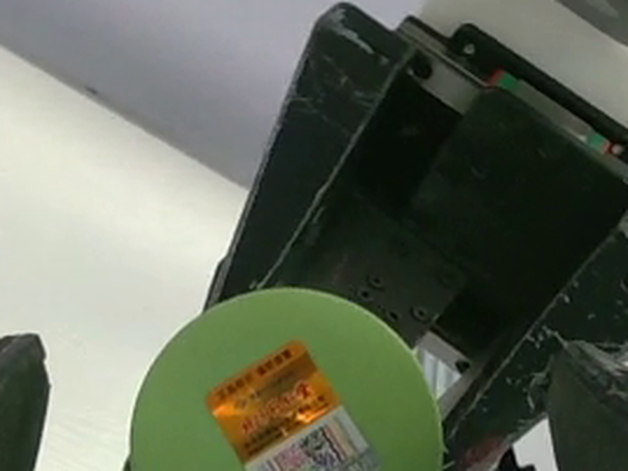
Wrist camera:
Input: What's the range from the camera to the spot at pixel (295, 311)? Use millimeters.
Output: 152
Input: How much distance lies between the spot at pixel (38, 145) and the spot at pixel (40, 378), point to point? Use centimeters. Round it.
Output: 58
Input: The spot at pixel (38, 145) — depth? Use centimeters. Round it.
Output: 70
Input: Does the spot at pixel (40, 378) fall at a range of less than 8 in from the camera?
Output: yes
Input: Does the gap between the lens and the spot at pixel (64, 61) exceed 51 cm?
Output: yes
